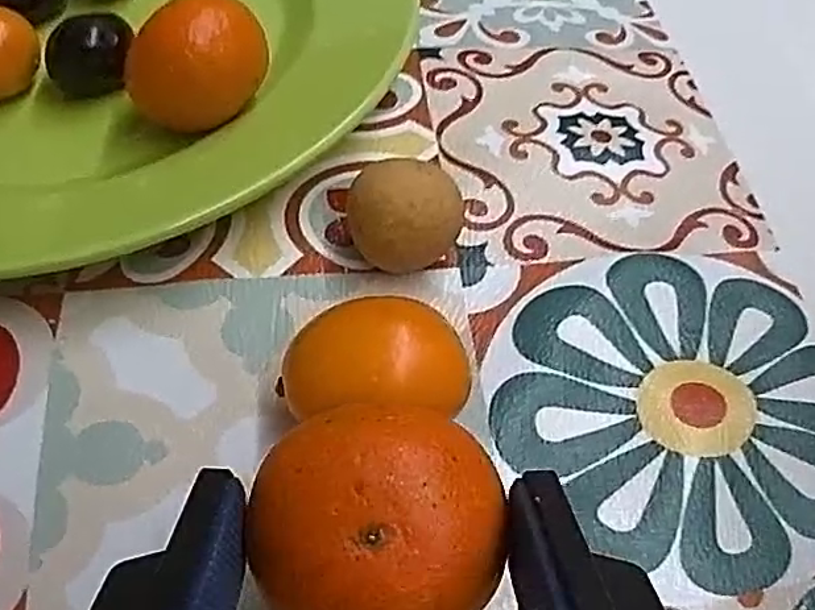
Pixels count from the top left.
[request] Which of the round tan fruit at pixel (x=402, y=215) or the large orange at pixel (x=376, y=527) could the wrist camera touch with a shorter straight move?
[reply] the large orange
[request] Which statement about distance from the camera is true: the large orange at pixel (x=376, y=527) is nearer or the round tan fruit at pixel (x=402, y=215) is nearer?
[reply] the large orange is nearer
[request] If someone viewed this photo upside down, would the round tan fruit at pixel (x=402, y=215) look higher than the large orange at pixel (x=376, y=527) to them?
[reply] no
